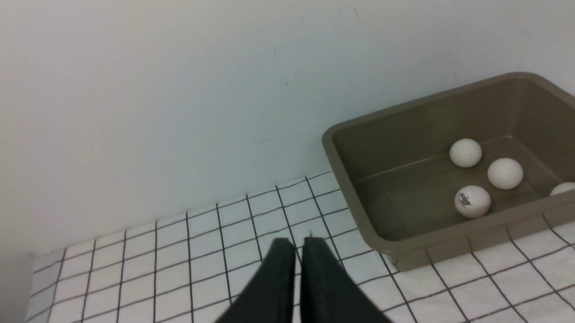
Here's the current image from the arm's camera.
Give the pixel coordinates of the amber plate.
No amber plate in this image.

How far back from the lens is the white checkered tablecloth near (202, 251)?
21.9 inches.

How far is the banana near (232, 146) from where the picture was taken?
Not found.

